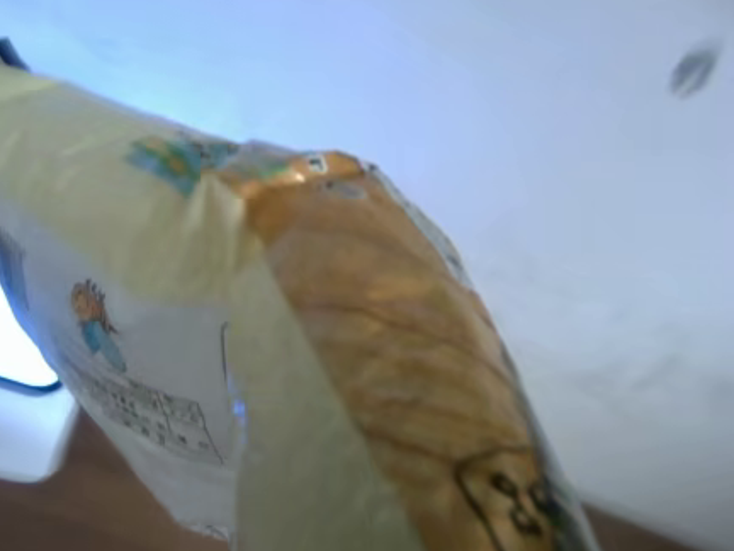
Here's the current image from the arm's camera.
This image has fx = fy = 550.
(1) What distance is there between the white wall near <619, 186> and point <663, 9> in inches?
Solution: They're about 3.5 inches apart.
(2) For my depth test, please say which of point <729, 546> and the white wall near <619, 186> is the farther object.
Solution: Point <729, 546> is farther.
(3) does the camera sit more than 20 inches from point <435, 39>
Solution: No
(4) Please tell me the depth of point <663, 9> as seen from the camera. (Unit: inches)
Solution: I'd say 9.3 inches.
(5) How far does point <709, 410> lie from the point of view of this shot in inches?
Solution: The depth is 16.3 inches.
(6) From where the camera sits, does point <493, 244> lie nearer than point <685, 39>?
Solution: No
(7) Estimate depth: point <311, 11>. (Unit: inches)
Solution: 10.2 inches.
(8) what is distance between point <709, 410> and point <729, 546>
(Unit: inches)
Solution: Around 9.2 inches.
